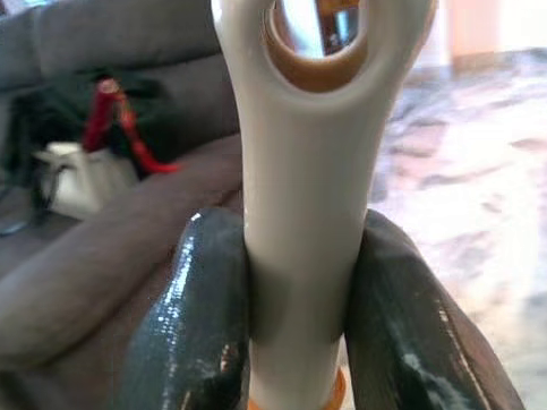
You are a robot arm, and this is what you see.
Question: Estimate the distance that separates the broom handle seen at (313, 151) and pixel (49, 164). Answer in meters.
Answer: 1.061

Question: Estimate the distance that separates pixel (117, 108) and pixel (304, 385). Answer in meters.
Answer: 0.797

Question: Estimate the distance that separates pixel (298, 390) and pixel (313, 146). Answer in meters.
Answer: 0.058

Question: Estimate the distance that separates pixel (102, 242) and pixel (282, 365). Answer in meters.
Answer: 0.761

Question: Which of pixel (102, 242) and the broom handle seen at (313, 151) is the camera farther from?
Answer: pixel (102, 242)

